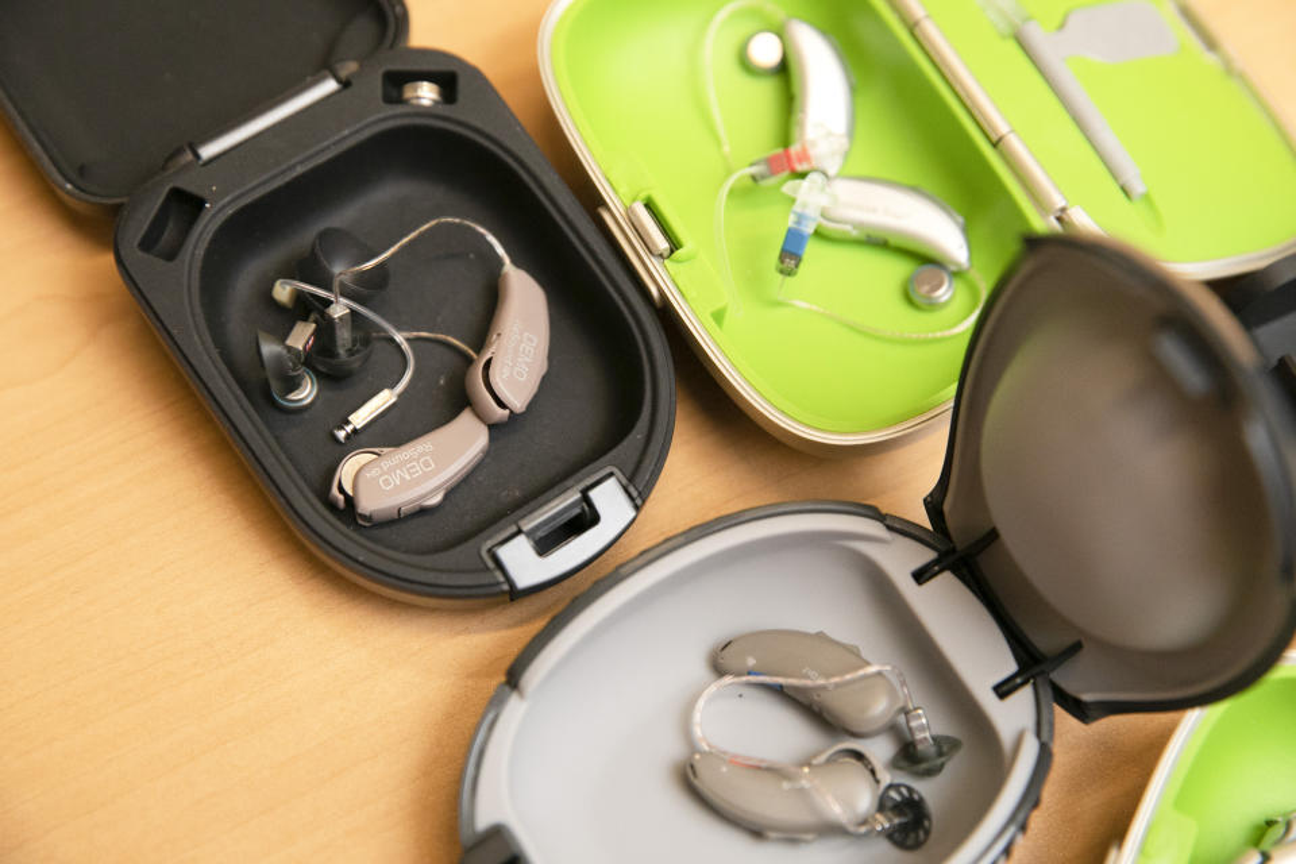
Prompt: From where this photo was taken, how far away is the case latch located at (564,533), in m? Digits only.
Response: 0.261

Prompt: Can you estimate how far the case latch located at (564,533) is from point (1227,251), in m? Digits only.
Response: 0.142

Prompt: Please report the distance between the lens and point (70,301). Measure in m. Digits only.
Response: 0.270

Prompt: is the camera less than 0.5 meters away from point (1227,251)
True or false?
Response: True.

Prompt: What depth does the camera see point (1014,41) at, in m? Digits only.
Response: 0.296

